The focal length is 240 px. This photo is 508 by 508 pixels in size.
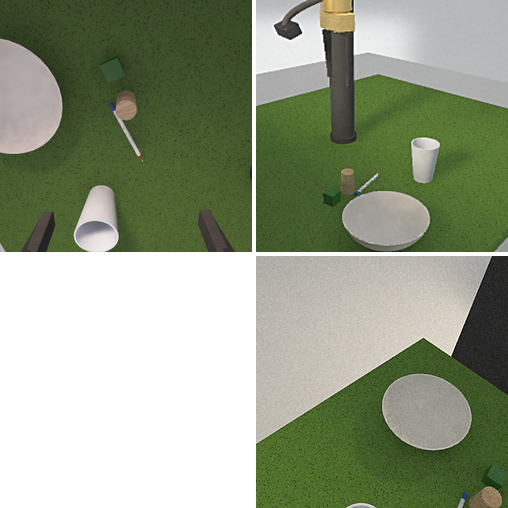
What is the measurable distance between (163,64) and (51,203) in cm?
36.8

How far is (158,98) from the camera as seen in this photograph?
0.423 meters

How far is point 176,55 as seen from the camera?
0.395 m

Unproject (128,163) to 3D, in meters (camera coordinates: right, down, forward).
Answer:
(0.005, 0.075, 0.475)

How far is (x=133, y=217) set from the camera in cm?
53.0

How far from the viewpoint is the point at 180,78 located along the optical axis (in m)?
0.410

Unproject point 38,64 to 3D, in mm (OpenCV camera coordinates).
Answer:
(-136, -96, 372)

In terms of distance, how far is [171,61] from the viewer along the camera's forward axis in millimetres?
399

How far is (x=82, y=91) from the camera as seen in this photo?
41.8 centimetres

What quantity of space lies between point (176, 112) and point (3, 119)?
31.3cm

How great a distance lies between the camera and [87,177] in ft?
1.602

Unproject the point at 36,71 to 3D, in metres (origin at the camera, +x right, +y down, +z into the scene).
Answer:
(-0.147, -0.090, 0.392)

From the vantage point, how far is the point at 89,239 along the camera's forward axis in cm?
43.8

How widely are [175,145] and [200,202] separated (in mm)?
154

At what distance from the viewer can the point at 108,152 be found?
0.465m
